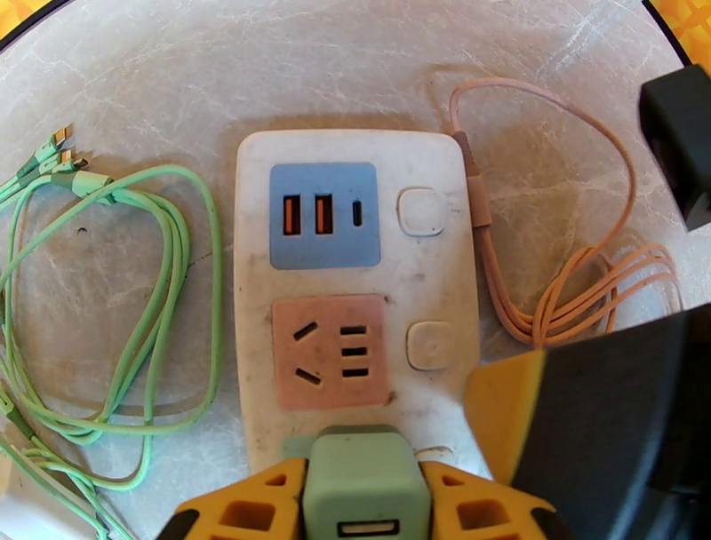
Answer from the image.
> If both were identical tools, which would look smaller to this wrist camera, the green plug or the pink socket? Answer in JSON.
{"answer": "the pink socket"}
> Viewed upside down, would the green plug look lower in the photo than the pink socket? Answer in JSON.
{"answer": "no"}
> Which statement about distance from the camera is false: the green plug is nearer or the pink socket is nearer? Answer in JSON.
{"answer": "the pink socket is nearer"}
